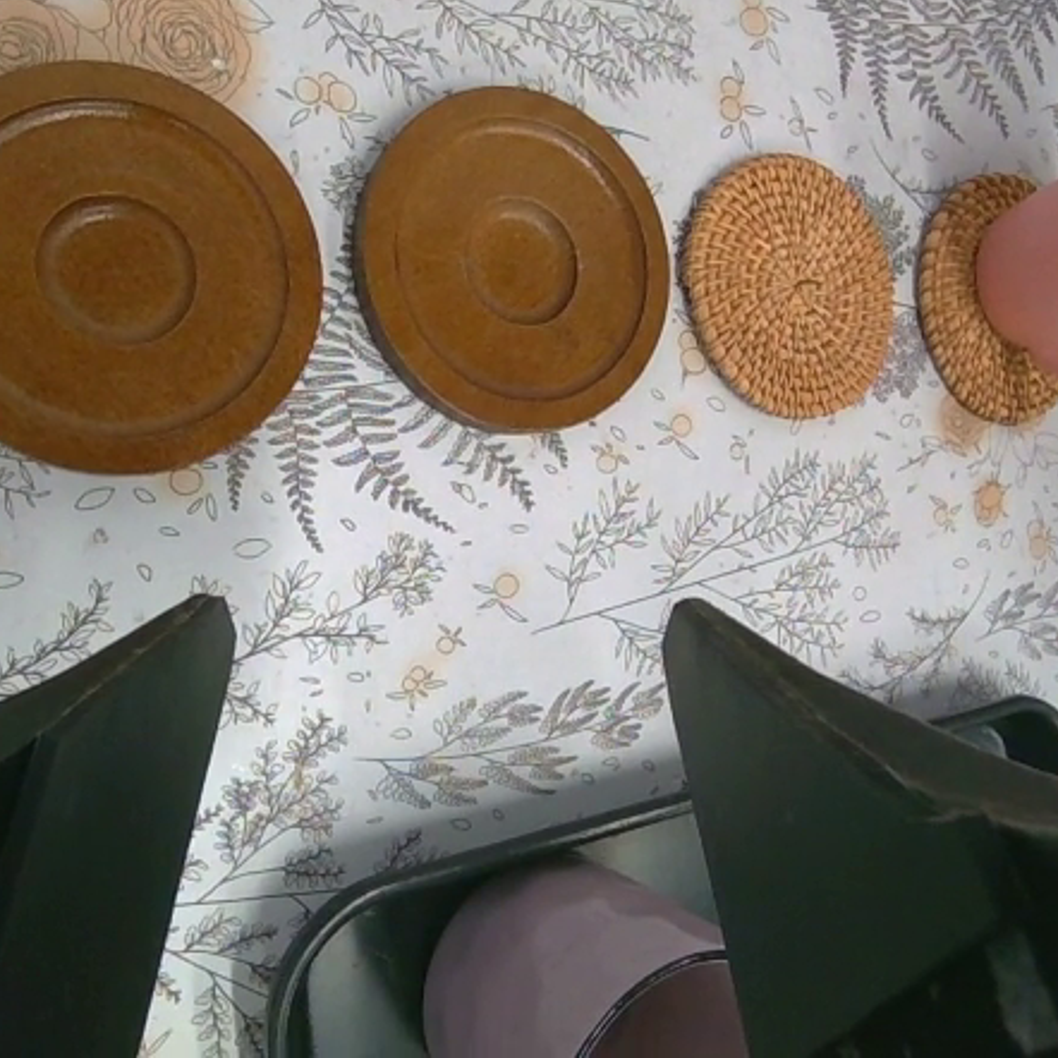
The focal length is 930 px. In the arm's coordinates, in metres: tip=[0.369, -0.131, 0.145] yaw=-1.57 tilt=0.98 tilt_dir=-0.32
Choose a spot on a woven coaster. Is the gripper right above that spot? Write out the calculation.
Woven coaster: at (783, 257)
Where the gripper would land: (255, 572)
Error right in the picture ≈ 0.191 m
Error up in the picture ≈ 0.113 m
Picture right, in the arm's axes = (cos(yaw), sin(yaw)) = (cos(-1.57), sin(-1.57)) = (0.001, -1.000)
Picture up, in the arm's axes = (-sin(yaw), cos(yaw)) = (1.000, 0.001)
Move = error right × picture right + error up × picture up = 0.191 × (0.001, -1.000) + 0.113 × (1.000, 0.001) = (0.113, -0.191) m
New position = tip + move = (0.369, -0.131) + (0.113, -0.191) = (0.482, -0.322) m
Length of the move = √(0.113² + (-0.191)²) = 0.222 m
Lined up (within 0.02 m)? 0.222 ≥ 0.02, so no
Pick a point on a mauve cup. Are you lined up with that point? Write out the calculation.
Mauve cup: at (566, 961)
Where the gripper would land: (255, 572)
Error right in the picture ≈ 0.066 m
Error up in the picture ≈ -0.098 m
Picture right, in the arm's axes = (cos(yaw), sin(yaw)) = (cos(-1.57), sin(-1.57)) = (0.001, -1.000)
Picture up, in the arm's axes = (-sin(yaw), cos(yaw)) = (1.000, 0.001)
Move = error right × picture right + error up × picture up = 0.066 × (0.001, -1.000) + (-0.098) × (1.000, 0.001) = (-0.098, -0.066) m
New position = tip + move = (0.369, -0.131) + (-0.098, -0.066) = (0.271, -0.197) m
Length of the move = √((-0.098)² + (-0.066)²) = 0.118 m
Lined up (within 0.02 m)? 0.118 ≥ 0.02, so no
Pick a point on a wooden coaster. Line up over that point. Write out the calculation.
Wooden coaster: at (104, 262)
Where the gripper would land: (255, 572)
Error right in the picture ≈ -0.044 m
Error up in the picture ≈ 0.083 m
Picture right, in the arm's axes = (cos(yaw), sin(yaw)) = (cos(-1.57), sin(-1.57)) = (0.001, -1.000)
Picture up, in the arm's axes = (-sin(yaw), cos(yaw)) = (1.000, 0.001)
Move = error right × picture right + error up × picture up = -0.044 × (0.001, -1.000) + 0.083 × (1.000, 0.001) = (0.083, 0.044) m
New position = tip + move = (0.369, -0.131) + (0.083, 0.044) = (0.452, -0.087) m
Length of the move = √(0.083² + 0.044²) = 0.094 m
Already lined up (within 0.02 m)? 0.094 ≥ 0.02, so no
